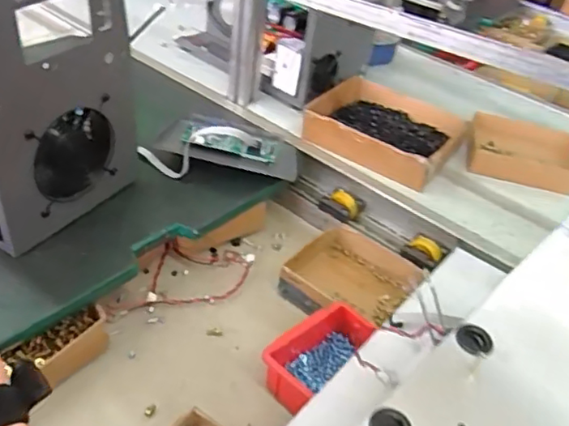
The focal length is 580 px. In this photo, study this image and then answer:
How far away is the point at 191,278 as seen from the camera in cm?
79.9

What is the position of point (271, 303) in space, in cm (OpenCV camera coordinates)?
(-1.7, 12.5, 79.9)

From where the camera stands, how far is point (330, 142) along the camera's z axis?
94.7 centimetres

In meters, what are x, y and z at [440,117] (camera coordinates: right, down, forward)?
(0.269, -0.164, 1.000)

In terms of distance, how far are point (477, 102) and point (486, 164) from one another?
10.39 inches

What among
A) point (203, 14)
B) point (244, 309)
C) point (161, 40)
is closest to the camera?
point (244, 309)

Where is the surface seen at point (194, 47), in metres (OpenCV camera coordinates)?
(-0.182, -0.337, 1.178)

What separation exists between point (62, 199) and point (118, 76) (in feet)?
0.534

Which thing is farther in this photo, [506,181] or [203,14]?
[203,14]

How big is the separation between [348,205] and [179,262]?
26.6 cm

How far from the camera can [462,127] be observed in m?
0.978

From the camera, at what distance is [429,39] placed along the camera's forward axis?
71.9 centimetres

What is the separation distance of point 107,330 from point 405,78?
2.765 feet

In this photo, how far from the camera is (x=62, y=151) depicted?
26.65 inches

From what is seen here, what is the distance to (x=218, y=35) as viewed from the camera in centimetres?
126.6

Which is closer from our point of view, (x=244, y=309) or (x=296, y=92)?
(x=244, y=309)

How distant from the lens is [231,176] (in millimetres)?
820

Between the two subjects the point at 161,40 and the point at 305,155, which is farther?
the point at 161,40

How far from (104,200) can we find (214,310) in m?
0.207

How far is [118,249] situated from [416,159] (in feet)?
1.479

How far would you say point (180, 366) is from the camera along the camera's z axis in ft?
2.255

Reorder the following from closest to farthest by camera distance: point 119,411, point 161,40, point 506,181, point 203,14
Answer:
1. point 119,411
2. point 506,181
3. point 161,40
4. point 203,14

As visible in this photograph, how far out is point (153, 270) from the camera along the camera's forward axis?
802 millimetres
